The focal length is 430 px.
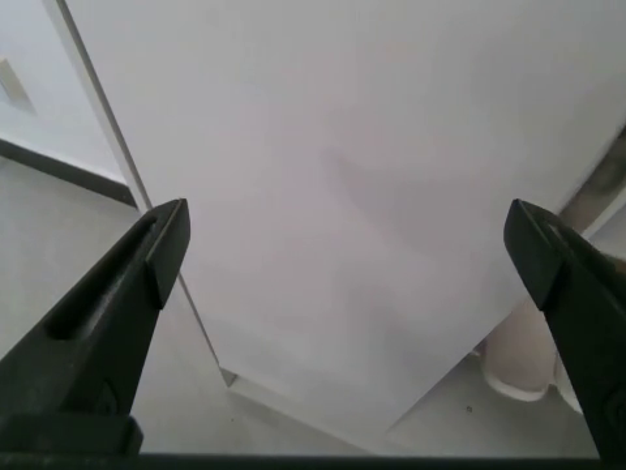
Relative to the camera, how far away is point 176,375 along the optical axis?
2.485 feet

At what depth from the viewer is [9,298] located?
2.752 ft

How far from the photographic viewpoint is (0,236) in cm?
92.1

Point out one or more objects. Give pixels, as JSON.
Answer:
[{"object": "handle", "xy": [625, 144]}, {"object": "pale slippers", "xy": [519, 366]}]

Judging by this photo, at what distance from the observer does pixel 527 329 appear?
45.0cm

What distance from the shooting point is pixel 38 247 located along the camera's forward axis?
0.904 meters
